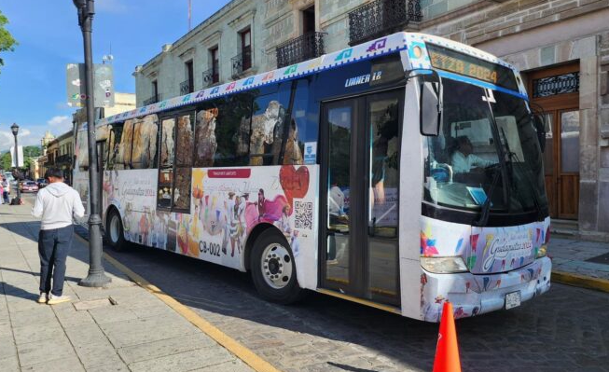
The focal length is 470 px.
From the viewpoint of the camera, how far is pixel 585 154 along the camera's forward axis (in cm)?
1015

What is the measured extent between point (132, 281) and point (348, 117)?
414 centimetres

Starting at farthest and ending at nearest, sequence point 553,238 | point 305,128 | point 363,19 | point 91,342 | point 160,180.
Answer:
point 363,19 → point 553,238 → point 160,180 → point 305,128 → point 91,342

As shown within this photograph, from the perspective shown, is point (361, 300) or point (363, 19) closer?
point (361, 300)

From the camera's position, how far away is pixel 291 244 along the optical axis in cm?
549

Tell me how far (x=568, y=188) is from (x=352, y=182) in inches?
325

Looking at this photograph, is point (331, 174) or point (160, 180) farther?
point (160, 180)

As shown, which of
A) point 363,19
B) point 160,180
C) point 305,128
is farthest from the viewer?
point 363,19

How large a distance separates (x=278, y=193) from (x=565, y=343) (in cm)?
336

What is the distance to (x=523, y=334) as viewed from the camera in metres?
4.84

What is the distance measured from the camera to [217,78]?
25100 millimetres

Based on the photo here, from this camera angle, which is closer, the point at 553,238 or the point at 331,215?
the point at 331,215

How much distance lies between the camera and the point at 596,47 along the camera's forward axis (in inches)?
387

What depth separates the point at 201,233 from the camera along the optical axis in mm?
7152

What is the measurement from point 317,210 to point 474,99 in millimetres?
1971

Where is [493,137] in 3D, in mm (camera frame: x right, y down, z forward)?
(1851, -475, 4631)

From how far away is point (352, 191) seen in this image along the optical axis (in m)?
4.86

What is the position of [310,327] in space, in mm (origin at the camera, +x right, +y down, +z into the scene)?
(58, 1494, 5011)

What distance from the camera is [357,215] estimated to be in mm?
4816

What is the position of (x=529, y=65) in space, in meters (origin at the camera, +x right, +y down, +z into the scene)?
(5.25, -2.81, 11.05)

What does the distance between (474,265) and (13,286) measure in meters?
6.17

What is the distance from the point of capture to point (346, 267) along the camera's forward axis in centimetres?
493

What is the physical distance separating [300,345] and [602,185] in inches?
331
